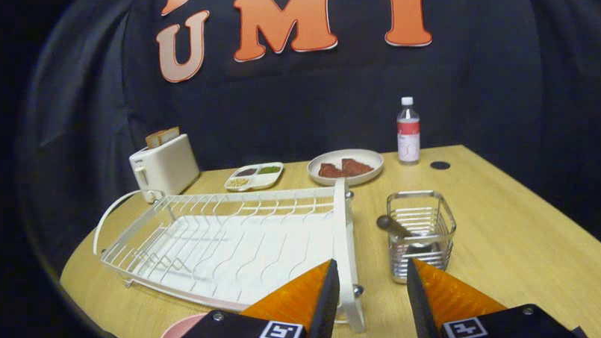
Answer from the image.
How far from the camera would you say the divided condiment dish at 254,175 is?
66.2 cm.

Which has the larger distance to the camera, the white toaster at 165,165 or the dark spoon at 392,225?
The white toaster.

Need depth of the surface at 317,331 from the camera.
7.3 cm.

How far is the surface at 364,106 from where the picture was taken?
69.7 cm.

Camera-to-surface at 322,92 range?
70.9 cm.

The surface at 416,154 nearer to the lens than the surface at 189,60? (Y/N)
Y.

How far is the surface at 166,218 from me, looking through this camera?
48.5 cm.

